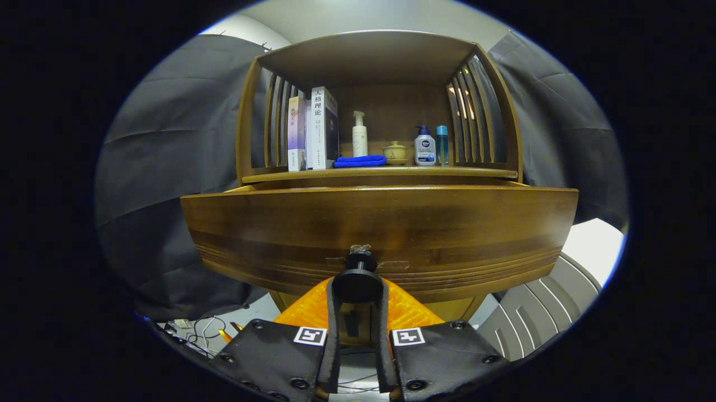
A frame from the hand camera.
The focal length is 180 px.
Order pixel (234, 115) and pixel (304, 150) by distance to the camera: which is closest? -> pixel (304, 150)
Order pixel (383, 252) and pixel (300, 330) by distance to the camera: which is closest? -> pixel (300, 330)
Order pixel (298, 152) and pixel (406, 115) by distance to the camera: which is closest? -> pixel (298, 152)
